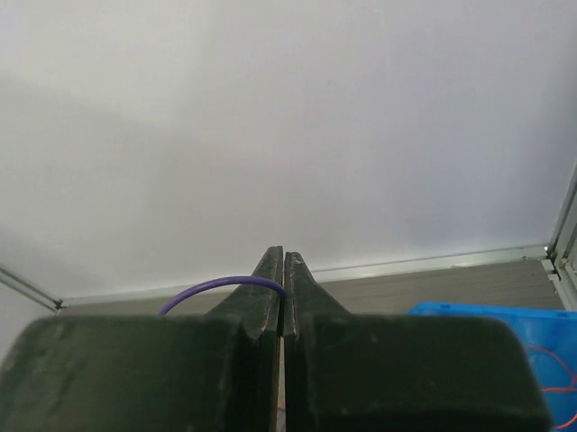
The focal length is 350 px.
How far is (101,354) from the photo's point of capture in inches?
1.26

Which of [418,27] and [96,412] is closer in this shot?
[96,412]

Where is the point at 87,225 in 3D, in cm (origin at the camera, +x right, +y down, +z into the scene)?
(-40.2, 2.0, 69.7)

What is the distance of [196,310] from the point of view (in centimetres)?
77.4

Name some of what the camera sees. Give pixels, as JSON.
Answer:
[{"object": "purple cable", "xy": [222, 282]}]

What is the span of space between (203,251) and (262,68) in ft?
1.383

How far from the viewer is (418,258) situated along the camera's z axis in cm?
68.8

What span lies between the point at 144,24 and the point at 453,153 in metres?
0.432

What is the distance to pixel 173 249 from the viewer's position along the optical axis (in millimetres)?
736

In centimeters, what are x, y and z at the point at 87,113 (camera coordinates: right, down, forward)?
(-28.9, -14.5, 50.0)

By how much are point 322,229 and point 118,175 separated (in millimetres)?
362

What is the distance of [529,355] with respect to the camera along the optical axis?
0.512m

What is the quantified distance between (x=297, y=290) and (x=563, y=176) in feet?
1.915

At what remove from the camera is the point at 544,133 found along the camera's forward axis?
1.520 feet

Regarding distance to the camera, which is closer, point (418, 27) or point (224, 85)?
point (418, 27)

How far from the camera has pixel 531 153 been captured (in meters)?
0.488

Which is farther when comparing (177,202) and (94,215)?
(94,215)

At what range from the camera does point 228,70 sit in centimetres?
43.6
